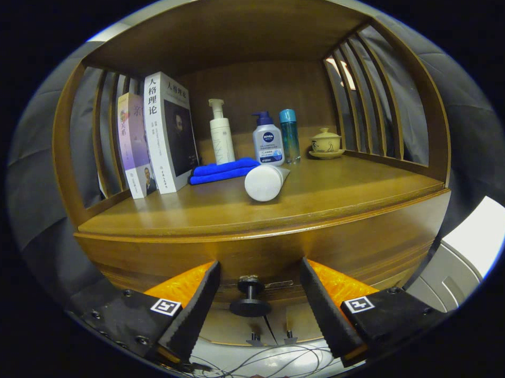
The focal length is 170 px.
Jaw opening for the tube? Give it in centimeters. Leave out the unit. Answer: 3.7
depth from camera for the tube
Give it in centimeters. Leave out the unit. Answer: 16.7
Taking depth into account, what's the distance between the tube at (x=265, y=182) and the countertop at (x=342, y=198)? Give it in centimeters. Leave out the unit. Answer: 7.8
